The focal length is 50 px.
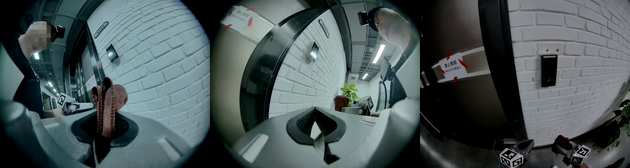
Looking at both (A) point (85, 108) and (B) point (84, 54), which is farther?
(B) point (84, 54)

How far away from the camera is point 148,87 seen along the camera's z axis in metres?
0.216

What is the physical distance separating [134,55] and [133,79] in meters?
0.145

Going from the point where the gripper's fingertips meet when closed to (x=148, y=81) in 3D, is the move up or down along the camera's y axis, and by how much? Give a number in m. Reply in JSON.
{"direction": "up", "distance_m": 0.066}

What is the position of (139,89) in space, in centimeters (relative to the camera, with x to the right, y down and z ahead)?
(19.4, 3.3, 25.0)

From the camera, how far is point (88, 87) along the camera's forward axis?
109.1 cm

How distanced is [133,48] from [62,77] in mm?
4656

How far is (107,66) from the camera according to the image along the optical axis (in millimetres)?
406

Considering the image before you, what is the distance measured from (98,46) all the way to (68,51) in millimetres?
2445

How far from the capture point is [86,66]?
1116 mm

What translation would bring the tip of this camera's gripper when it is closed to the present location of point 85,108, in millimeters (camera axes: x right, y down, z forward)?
(-79, 53, 84)

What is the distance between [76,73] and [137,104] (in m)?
2.145

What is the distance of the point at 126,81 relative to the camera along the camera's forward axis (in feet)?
0.989

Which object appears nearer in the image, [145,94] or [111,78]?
[145,94]

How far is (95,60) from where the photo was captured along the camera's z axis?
451mm

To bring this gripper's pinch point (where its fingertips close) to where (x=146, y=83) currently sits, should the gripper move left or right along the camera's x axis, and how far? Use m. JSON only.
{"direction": "right", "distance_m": 0.227}

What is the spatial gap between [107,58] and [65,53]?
2648 mm

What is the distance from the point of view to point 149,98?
212mm

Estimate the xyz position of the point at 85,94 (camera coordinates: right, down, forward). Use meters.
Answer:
(-0.495, 0.286, 1.194)

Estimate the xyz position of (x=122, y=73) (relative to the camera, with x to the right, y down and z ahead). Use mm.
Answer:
(114, -72, 320)

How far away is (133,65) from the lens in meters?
0.264

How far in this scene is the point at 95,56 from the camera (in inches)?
18.27

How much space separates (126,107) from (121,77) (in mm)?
204

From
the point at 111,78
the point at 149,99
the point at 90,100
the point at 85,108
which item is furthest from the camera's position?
the point at 90,100

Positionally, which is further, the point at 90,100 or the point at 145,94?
the point at 90,100

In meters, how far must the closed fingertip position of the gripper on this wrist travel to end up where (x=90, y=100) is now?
1.085

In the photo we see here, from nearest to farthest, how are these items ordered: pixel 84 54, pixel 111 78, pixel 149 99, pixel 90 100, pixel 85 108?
pixel 85 108 < pixel 149 99 < pixel 111 78 < pixel 90 100 < pixel 84 54
